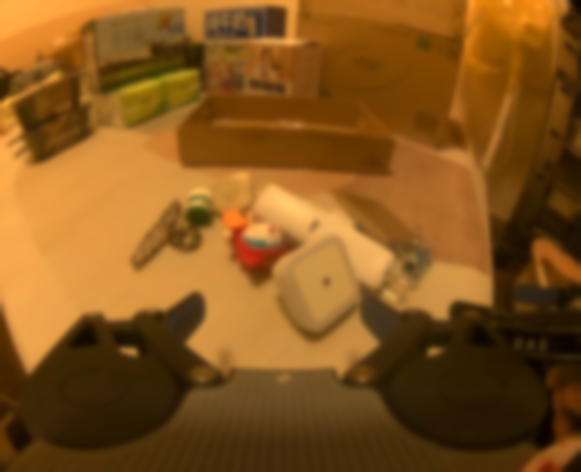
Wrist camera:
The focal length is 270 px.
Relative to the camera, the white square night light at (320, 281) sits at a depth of 20 cm.
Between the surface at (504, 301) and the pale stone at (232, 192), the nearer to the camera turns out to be the pale stone at (232, 192).
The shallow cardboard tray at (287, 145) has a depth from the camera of 38 cm.
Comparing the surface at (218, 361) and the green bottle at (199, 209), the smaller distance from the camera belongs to the surface at (218, 361).
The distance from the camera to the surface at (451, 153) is 54 cm.
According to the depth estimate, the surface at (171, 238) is 28 cm from the camera.
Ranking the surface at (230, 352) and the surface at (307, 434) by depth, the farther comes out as the surface at (230, 352).
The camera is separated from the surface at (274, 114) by 55 cm.
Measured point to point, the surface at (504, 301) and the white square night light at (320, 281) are 110 cm apart.
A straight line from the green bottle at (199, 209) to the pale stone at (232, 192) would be 4 cm long.
